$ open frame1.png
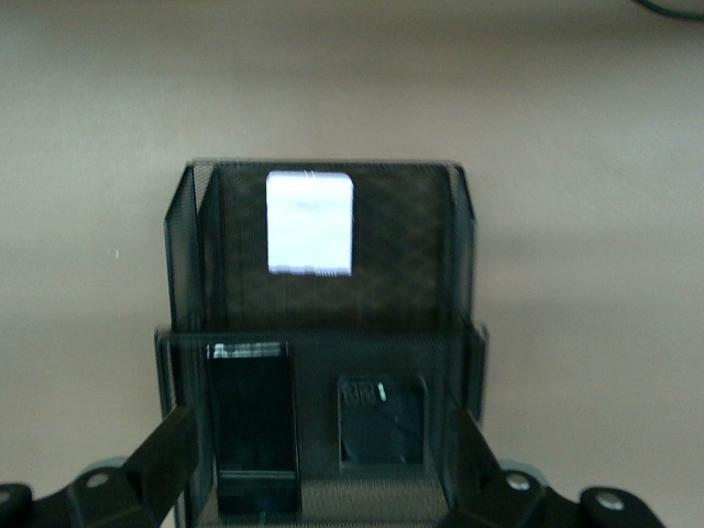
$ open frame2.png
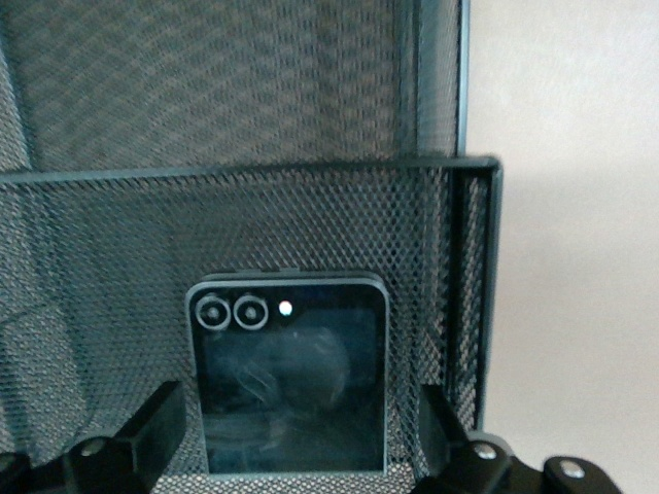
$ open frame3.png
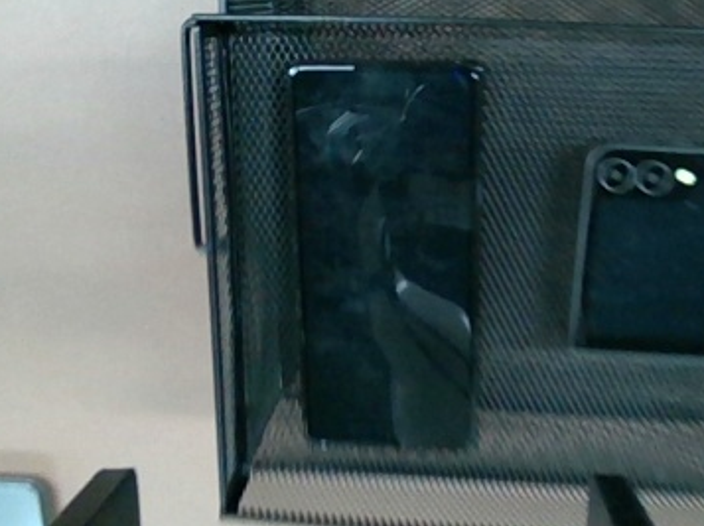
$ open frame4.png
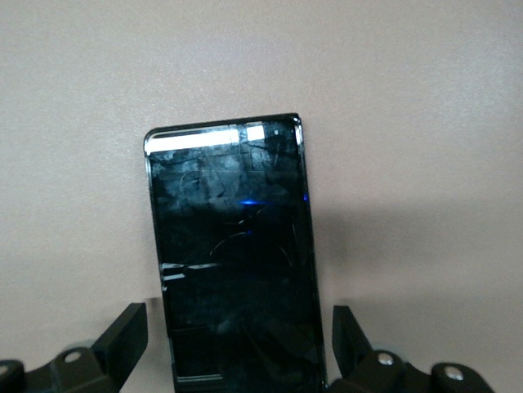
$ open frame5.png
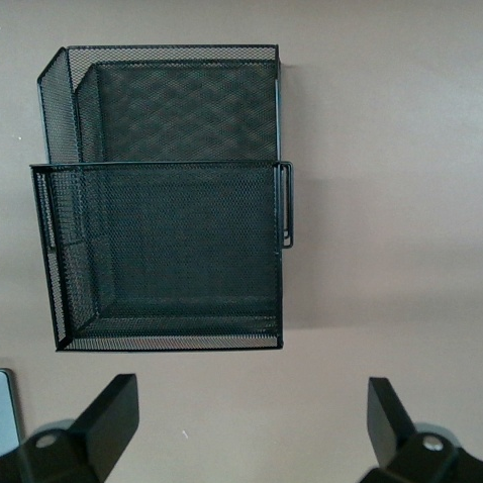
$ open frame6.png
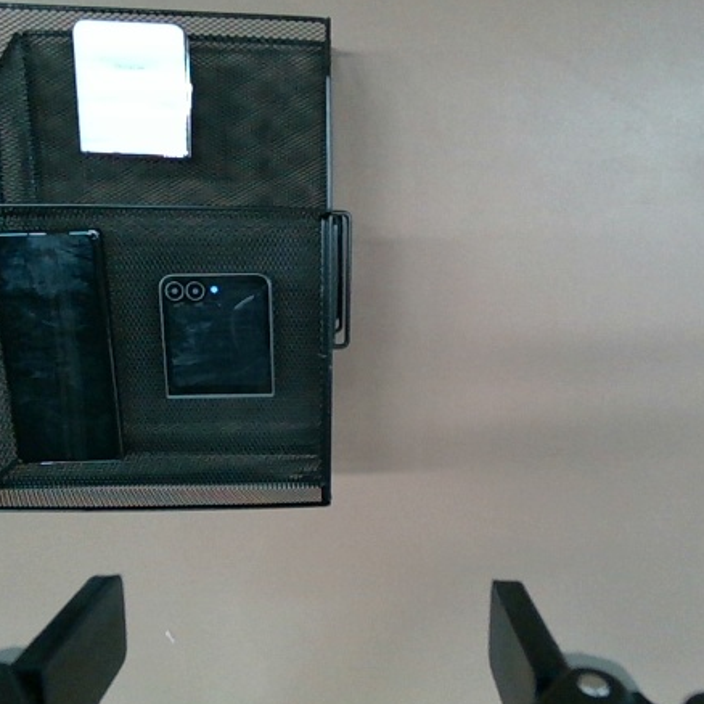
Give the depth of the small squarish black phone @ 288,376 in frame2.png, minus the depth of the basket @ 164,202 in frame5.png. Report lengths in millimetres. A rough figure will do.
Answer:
-388 millimeters
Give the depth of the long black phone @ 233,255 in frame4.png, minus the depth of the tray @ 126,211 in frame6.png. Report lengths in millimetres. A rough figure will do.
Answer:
-244 millimeters
